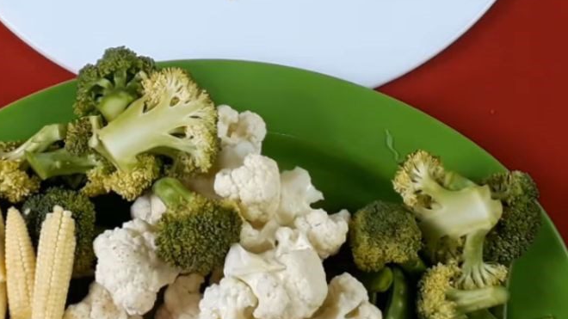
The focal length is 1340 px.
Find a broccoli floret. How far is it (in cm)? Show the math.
Location: (452, 216)
Endpoints: (410, 156), (497, 283)
Apparent size = sqrt((497 - 410)^2 + (283 - 156)^2) = 154 px
Real size: about 7.6 cm
Distance = focal length * real size / apparent size = 1340 * 7.6 / 154 = 66.1 cm
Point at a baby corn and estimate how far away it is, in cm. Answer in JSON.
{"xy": [51, 286], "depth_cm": 61.9}
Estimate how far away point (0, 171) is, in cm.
64.3
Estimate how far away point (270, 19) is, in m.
0.724
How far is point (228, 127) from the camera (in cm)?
66.1
